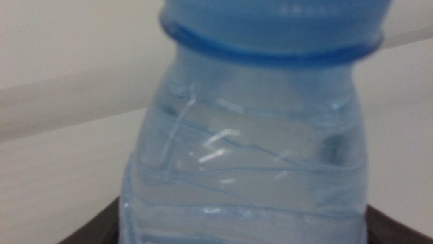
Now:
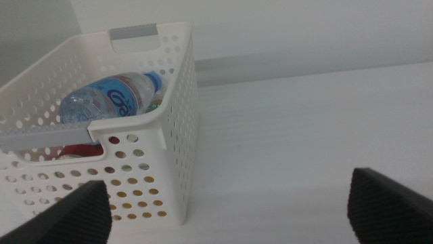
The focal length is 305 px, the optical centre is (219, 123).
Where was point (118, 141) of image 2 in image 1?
out of view
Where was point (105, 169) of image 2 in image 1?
out of view
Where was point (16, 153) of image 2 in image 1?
out of view
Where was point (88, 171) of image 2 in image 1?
out of view
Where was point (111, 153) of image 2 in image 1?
out of view
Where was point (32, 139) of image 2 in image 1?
out of view
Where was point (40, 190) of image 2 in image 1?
out of view
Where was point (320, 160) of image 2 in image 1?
out of view
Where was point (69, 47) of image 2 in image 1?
out of view
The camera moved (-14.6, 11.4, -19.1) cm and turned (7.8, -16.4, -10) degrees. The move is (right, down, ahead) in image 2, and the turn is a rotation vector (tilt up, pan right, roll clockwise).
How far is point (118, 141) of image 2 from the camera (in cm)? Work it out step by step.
Match in image 1: out of view, so can't triangulate
Depth ≈ 24.3 cm
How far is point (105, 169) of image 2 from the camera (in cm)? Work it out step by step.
Match in image 1: out of view, so can't triangulate
Depth ≈ 26.9 cm
